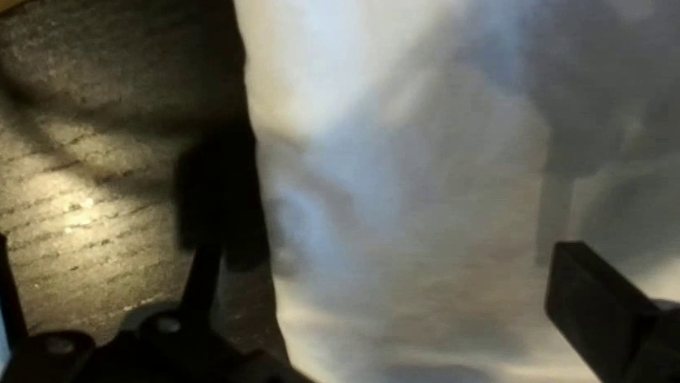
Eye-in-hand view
How far is pixel x=560, y=98 located from the towel near x=406, y=218? I need it in centimeters. Round it. Say it as you would aloud.
=> Five centimetres
Distance of pixel x=496, y=196 from the lens? I need it in centimeters. Round it. Say it as you would aloud.
=> Seventeen centimetres
camera to pixel x=461, y=302 distance pls
I need it in centimeters. Round it. Say it as you would aloud.
=> Eighteen centimetres
depth of the towel near x=406, y=218
I need it in centimeters. Round it. Say it as you would aloud.
=> Seventeen centimetres
Could you estimate how far pixel x=630, y=91 is from the camera? I need it in centimeters. Round it. Say it as you would aloud.
=> Seventeen centimetres
Report the depth value at pixel x=27, y=263. I need it in centimeters. Round it. Say it as you would aloud.
=> Seventeen centimetres
what depth is pixel x=53, y=45 at
I need it in centimeters. Round it. Say it as you would aloud.
=> Fifteen centimetres
depth from camera for pixel x=81, y=251
I need it in centimeters. Round it. Say it as you would aloud.
=> Seventeen centimetres
